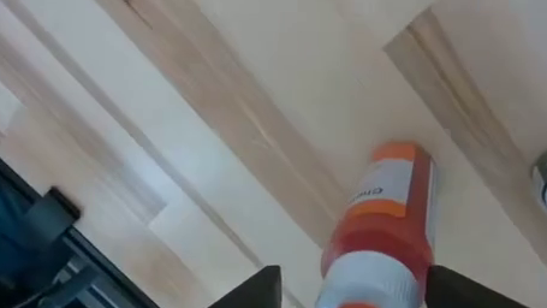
Operator: With x growing to the right, is centre_x minus the orange food coloring bottle near (379, 254)'s x greater than zero?
Robot: No.
Operator: If you counted objects on each side of the photo's vertical midline, which side's count, left or right, would include the orange food coloring bottle near (379, 254)?
Robot: Right.
